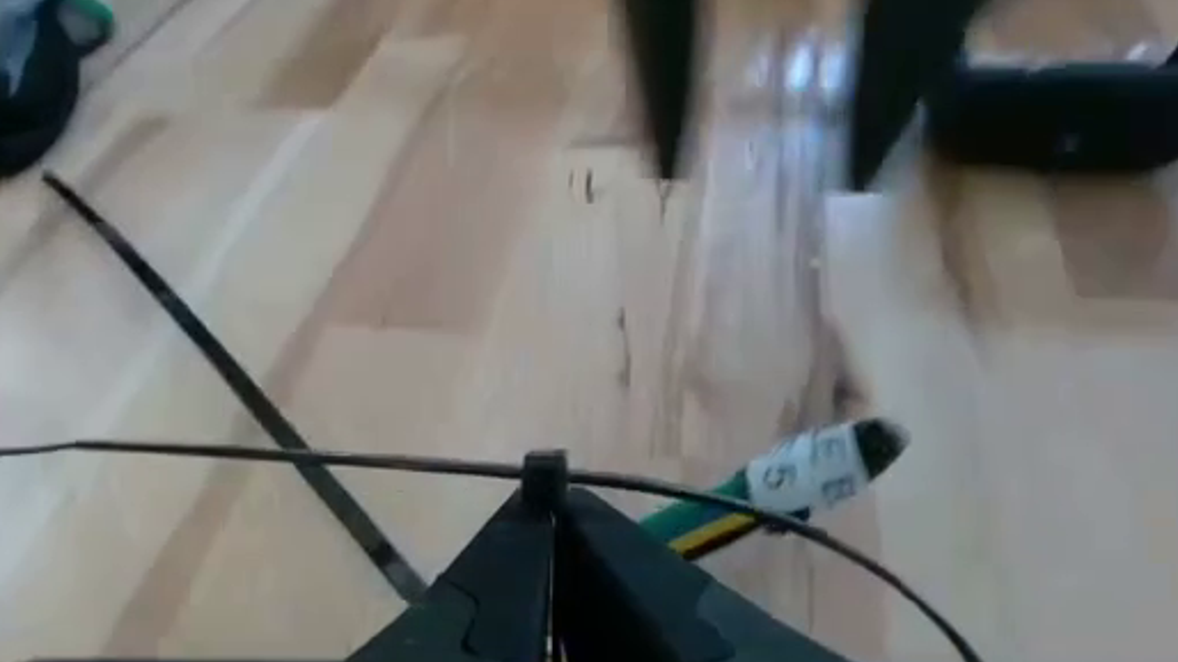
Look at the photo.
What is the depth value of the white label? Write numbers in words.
Eleven centimetres.

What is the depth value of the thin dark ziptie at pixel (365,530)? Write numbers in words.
Sixteen centimetres.

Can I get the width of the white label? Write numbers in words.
One centimetre.

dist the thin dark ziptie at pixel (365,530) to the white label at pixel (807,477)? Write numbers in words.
Nine centimetres.

